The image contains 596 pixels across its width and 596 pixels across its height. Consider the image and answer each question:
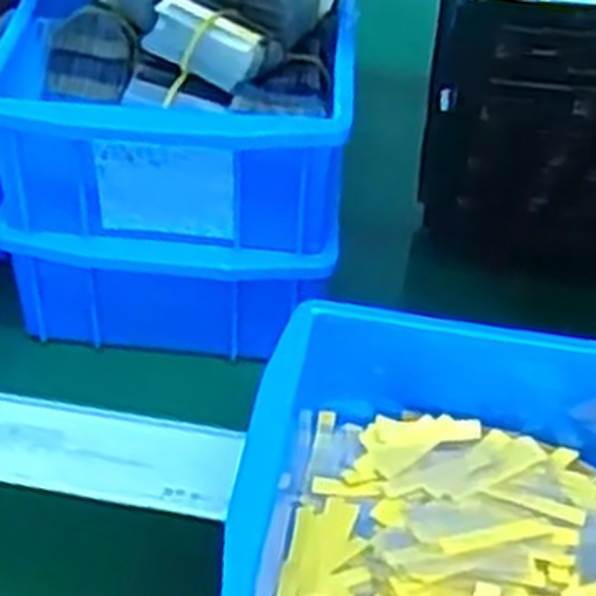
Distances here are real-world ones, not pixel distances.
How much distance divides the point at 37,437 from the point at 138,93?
13.8cm

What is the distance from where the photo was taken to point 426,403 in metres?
0.433

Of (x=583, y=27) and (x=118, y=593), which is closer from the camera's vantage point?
(x=583, y=27)

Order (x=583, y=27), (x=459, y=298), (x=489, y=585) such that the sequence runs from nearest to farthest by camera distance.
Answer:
(x=583, y=27) < (x=489, y=585) < (x=459, y=298)

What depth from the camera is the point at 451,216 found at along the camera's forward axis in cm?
53.7

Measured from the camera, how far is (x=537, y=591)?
0.367 meters

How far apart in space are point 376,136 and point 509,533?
9.18 inches

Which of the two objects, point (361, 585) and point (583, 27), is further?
point (361, 585)

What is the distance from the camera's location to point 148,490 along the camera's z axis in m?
0.419

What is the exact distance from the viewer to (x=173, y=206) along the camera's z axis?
0.422m

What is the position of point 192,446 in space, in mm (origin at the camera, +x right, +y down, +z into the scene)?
(-41, 58, 444)

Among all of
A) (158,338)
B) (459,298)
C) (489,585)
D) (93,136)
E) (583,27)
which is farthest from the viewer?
(459,298)

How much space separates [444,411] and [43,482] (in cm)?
15.1

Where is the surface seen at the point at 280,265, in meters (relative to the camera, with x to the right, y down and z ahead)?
(-0.007, -0.012, 0.429)

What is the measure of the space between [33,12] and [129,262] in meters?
0.105

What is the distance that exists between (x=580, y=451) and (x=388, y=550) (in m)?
0.090

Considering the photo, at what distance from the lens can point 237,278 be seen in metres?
0.433

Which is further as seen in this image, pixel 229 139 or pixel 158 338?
pixel 158 338

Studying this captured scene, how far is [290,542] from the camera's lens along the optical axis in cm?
38.7

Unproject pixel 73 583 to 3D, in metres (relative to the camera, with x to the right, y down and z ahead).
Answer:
(-0.078, 0.099, 0.393)

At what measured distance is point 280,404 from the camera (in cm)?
36.8

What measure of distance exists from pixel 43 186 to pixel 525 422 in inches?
7.70

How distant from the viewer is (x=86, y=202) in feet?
1.377
